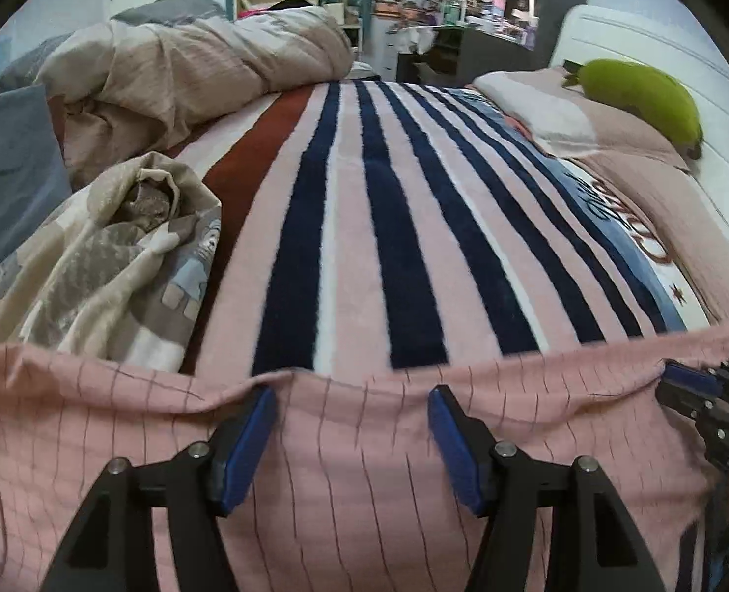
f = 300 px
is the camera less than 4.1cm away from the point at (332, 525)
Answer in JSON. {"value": false}
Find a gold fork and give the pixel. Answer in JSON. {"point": null}
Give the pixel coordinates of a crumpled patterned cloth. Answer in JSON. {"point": [108, 255]}
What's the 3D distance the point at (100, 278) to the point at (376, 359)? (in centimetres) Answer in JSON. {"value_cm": 16.6}
